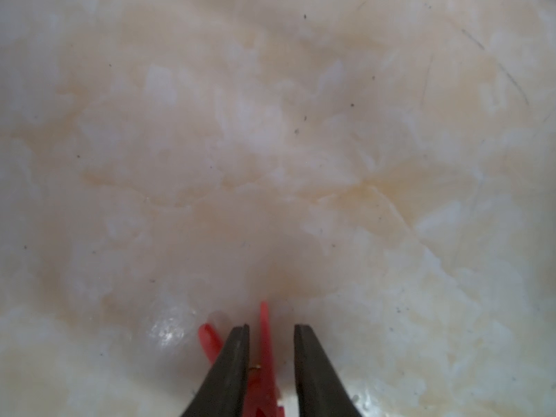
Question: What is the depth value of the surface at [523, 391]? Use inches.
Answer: Estimated at 4.4 in.

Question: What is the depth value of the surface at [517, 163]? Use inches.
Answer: Estimated at 4.7 in.

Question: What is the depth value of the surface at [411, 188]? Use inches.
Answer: Estimated at 4.5 in.

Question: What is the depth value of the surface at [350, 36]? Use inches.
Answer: Estimated at 4.6 in.

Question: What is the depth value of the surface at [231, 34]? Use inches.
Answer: Estimated at 4.5 in.

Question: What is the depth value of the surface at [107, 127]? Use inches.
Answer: Estimated at 4.3 in.

